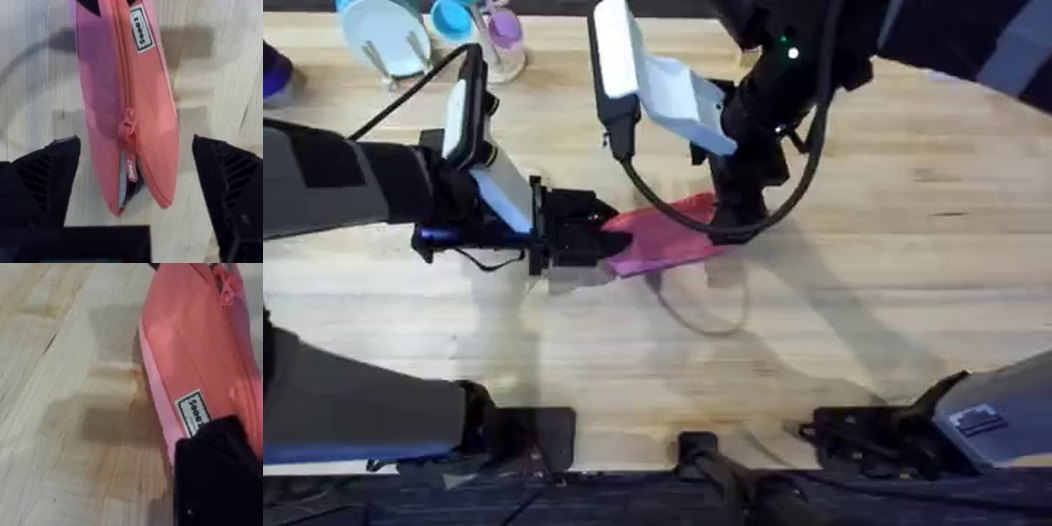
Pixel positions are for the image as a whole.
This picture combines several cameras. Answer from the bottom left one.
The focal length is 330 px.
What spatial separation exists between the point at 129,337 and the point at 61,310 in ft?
0.262

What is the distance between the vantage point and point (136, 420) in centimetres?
27.3

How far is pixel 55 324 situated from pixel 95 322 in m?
0.039

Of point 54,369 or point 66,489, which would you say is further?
point 54,369

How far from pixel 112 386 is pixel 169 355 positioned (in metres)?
0.071

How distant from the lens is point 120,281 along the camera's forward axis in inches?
15.41

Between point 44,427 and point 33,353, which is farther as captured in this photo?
point 33,353

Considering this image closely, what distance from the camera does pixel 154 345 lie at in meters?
0.270

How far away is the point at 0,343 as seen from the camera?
318 mm

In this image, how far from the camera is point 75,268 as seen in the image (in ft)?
1.312

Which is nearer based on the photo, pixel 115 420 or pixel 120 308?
pixel 115 420

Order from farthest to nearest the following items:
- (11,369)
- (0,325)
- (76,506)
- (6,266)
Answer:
(6,266) → (0,325) → (11,369) → (76,506)

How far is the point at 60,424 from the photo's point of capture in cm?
26.7

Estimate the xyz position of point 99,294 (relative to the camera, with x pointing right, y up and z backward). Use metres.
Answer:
(-0.035, 0.113, -0.374)

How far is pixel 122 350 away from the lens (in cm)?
32.2

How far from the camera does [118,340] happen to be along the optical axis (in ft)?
1.083

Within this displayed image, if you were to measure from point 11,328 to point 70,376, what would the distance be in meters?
0.085

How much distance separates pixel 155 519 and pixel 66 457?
8.0 cm

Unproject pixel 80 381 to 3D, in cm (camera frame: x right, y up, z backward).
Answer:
(-4.4, 1.1, -29.5)

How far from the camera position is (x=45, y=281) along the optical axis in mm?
381

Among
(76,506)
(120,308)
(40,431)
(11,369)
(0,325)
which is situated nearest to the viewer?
(76,506)

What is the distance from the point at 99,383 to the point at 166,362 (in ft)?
0.239

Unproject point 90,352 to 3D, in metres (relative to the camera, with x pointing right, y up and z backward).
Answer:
(-0.039, 0.040, -0.318)
